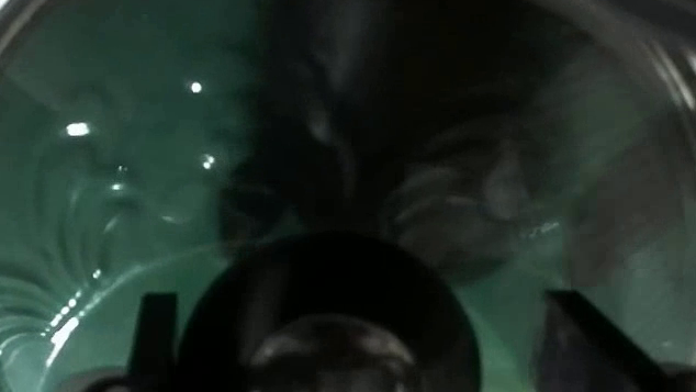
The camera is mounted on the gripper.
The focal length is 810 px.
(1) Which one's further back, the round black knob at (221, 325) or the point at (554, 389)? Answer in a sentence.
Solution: Depth comparison of the round black knob at (221, 325) and the point at (554, 389): the farther is the point at (554, 389).
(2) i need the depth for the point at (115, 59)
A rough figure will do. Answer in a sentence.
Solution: The point at (115, 59) is at a depth of 17 centimeters.
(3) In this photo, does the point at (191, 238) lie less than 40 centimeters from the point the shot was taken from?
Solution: Yep
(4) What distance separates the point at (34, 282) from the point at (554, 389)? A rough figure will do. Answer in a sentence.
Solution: The actual distance between the point at (34, 282) and the point at (554, 389) is close to 12 centimeters.
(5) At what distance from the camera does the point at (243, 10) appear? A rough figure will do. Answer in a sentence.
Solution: The camera's distance to the point at (243, 10) comes out to 17 centimeters.
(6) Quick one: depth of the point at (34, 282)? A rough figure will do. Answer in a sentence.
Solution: From where the picture was taken, the point at (34, 282) is about 18 centimeters away.
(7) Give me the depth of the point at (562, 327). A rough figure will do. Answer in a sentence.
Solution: In this image, the depth of the point at (562, 327) is roughly 16 centimeters.
